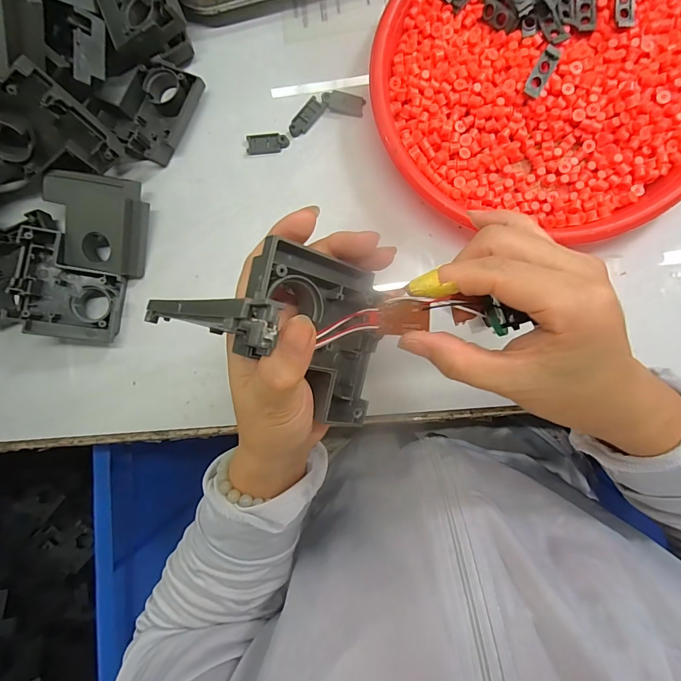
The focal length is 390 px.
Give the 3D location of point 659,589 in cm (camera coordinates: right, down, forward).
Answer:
(15.1, 11.7, 18.0)

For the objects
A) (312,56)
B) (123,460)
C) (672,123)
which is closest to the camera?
(672,123)

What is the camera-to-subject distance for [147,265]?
0.334 meters

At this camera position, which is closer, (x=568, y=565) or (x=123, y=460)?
(x=568, y=565)

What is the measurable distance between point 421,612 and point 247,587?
14.0 centimetres

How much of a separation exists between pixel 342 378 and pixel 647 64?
31.7 centimetres

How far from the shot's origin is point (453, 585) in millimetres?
194

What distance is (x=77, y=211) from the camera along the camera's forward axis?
0.312 meters

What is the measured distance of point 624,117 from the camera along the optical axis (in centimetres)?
26.9

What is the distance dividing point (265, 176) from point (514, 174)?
0.202 metres

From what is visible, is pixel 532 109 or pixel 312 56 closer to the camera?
pixel 532 109

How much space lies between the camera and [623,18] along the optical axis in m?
0.268

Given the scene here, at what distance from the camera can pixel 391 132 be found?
0.282m

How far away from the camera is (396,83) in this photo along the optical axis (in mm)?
292

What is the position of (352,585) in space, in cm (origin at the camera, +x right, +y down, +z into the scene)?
(0.7, 13.6, 21.9)

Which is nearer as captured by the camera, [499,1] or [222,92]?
[499,1]

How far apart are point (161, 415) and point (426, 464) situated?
0.225 meters

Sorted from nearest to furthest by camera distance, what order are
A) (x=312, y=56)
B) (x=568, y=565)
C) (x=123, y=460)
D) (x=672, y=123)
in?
(x=568, y=565) → (x=672, y=123) → (x=312, y=56) → (x=123, y=460)

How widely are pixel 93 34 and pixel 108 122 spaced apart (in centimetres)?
6.1

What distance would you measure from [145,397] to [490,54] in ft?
1.285

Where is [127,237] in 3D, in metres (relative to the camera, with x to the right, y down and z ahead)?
(-0.171, -0.083, 0.316)

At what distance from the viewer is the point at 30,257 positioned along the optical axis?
0.317 metres

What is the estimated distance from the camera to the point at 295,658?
19.1cm
